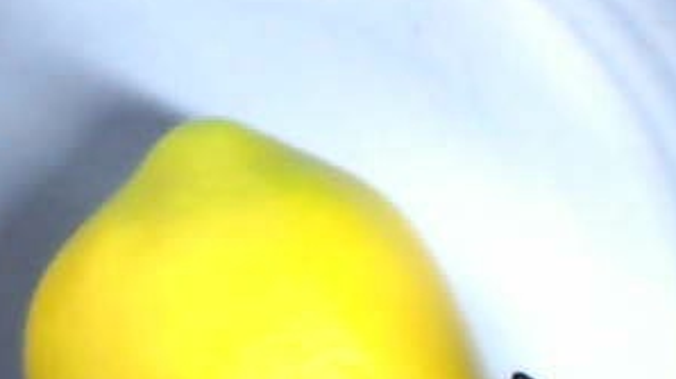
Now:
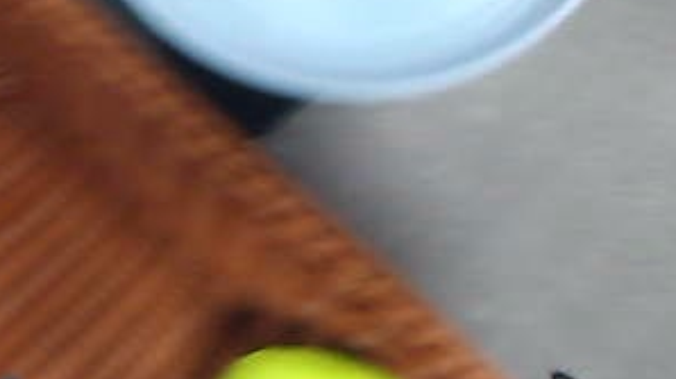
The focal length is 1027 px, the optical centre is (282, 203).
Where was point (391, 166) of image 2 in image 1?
out of view
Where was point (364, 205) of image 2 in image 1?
out of view
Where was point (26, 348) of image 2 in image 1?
out of view
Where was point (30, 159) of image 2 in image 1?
out of view
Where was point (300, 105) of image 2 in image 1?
out of view
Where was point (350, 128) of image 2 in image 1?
out of view
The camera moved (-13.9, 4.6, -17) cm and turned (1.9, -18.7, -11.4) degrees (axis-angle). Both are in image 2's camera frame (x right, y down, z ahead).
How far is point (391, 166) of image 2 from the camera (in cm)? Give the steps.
In image 1: out of view, so can't triangulate
Depth: about 41.6 cm
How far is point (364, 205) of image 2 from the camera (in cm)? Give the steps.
In image 1: out of view, so can't triangulate
Depth: about 41.2 cm
